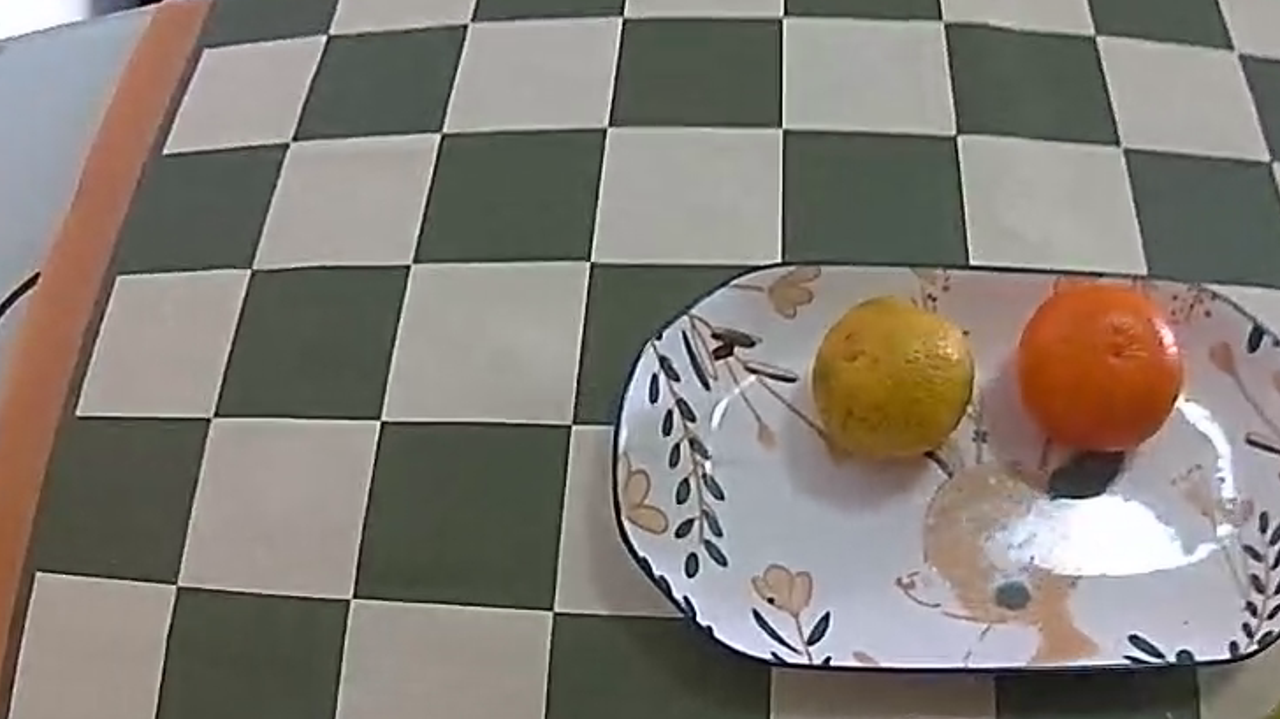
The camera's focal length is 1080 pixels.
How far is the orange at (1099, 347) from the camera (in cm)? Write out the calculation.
True size ≈ 5.9 cm
Endpoints: (1099, 283), (1099, 450)
Apparent size = 450 − 283 = 167 px
Depth = focal length × true size / apparent size = 1080 × 5.9 / 167 = 38.2 cm
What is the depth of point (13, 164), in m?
0.491
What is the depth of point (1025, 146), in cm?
46.0
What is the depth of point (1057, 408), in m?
0.364
